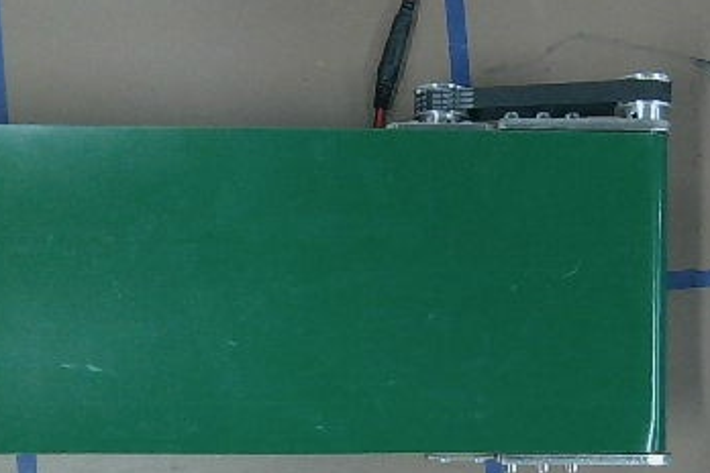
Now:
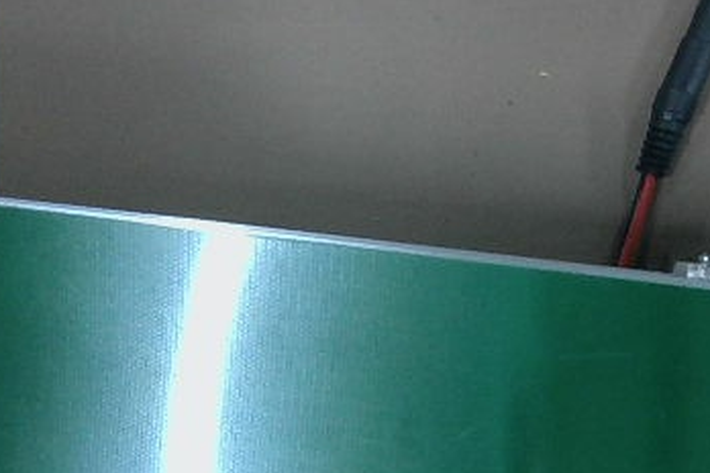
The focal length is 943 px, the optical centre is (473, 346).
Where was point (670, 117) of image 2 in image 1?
[385, 78]
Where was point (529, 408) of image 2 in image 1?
[330, 197]
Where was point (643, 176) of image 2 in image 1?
[377, 109]
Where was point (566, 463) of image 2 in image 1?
[350, 220]
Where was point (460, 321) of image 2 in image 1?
[293, 160]
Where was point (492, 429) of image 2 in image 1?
[314, 208]
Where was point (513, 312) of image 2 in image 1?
[317, 153]
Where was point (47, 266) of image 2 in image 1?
[82, 158]
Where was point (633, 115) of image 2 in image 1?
[369, 80]
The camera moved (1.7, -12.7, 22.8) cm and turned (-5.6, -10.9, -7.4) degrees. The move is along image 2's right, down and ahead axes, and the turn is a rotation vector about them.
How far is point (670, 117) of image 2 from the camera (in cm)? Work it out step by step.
In image 1: (385, 78)
Lens distortion: small
Corrected for the turn = (385, 78) rotated by (5.6, 10.9, 7.4) degrees = (607, -24)
Shift in y = -24 - 117 = -141 px
Pixels from centre = -24 - 346 = -370 px
Depth = (focal length * move down - pixels from centre * move ahead) / shift = (943 * (-12.7) - (-370) * 22.8) / (-141) = (-11976.1 - (-8436)) / (-141) = -3540.1 / (-141) = 25.1 cm
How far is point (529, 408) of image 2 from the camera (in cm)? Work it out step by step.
In image 1: (330, 197)
Lens distortion: small
Corrected for the turn = (330, 197) rotated by (5.6, 10.9, 7.4) degrees = (536, 97)
Shift in y = 97 - 408 = -311 px
Pixels from centre = 97 - 346 = -249 px
Depth = (focal length * move down - pixels from centre * move ahead) / shift = (943 * (-12.7) - (-249) * 22.8) / (-311) = (-11976.1 - (-5677.2)) / (-311) = -6298.9 / (-311) = 20.3 cm
